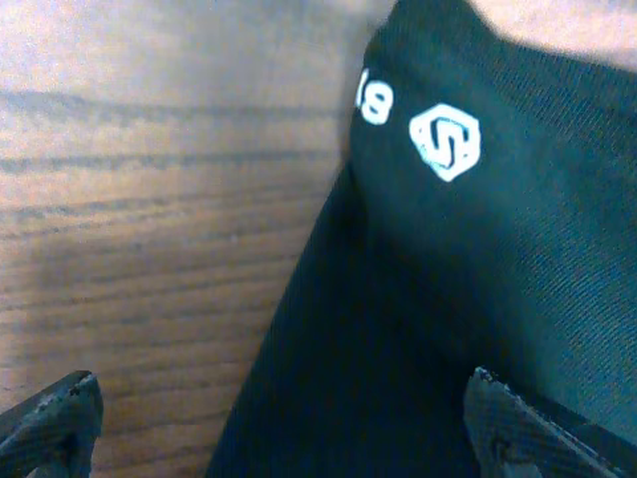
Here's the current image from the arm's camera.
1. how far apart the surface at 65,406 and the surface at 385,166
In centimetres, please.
9.1 centimetres
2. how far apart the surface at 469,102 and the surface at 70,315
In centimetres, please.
11.6 centimetres
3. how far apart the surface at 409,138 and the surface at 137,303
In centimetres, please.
8.2 centimetres
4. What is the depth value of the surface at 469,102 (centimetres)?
11.9 centimetres
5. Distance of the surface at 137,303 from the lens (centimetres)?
10.3 centimetres
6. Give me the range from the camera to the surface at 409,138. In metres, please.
0.117 metres
